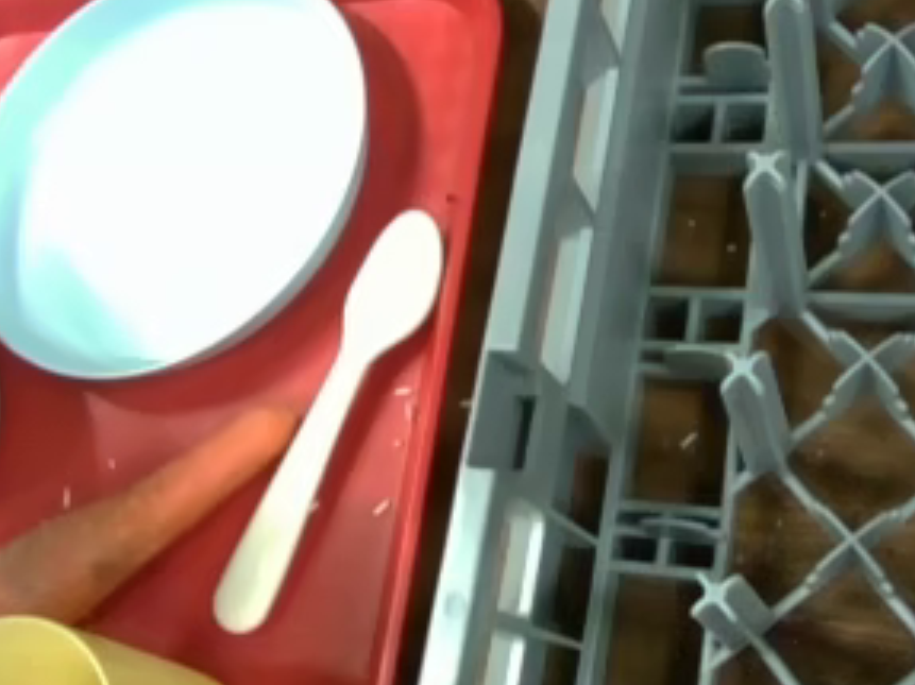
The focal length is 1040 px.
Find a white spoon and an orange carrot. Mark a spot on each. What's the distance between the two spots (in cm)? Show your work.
White spoon: at (393, 291), depth ≈ 36.6 cm
Orange carrot: at (74, 559), depth ≈ 34.8 cm
Difference in the image plane ≈ 14.0 cm
Depth difference = 36.6 − 34.8 = 1.8 cm
Distance = √(difference in the image plane² + depth difference²) = √(14.0² + 1.8²) = 14.1 cm
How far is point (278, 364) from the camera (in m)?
0.382
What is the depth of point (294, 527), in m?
0.351
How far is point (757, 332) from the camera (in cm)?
32.8
